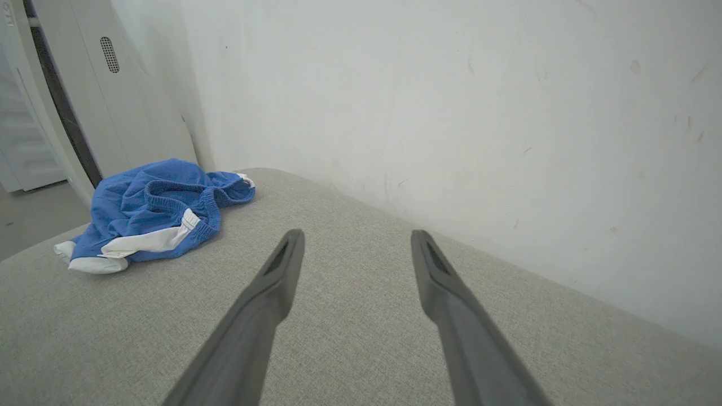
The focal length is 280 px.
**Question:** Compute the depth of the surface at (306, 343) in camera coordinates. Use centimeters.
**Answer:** 23.7 cm

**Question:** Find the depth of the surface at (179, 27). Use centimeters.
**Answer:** 81.5 cm

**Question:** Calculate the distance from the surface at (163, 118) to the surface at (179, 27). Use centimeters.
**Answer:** 28.0 cm

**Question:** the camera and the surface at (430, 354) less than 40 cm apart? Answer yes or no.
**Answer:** yes

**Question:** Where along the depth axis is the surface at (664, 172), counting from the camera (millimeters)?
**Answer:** 333 mm

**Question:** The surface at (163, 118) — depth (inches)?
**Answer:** 34.1 in

